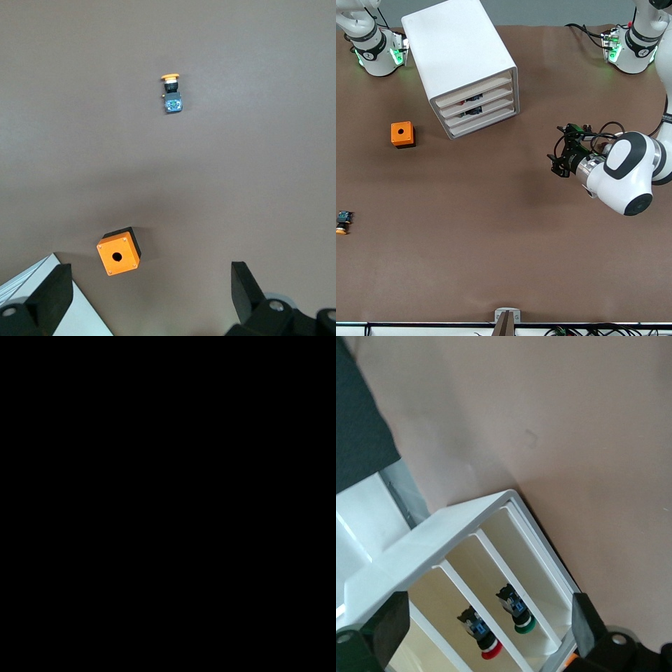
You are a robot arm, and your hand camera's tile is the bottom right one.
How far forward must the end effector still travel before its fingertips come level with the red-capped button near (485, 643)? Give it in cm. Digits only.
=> 24.7
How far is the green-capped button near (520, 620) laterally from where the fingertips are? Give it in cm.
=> 3.0 right
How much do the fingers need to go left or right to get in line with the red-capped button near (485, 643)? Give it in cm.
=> 2.5 left
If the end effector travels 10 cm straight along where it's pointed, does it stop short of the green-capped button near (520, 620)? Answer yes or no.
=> yes
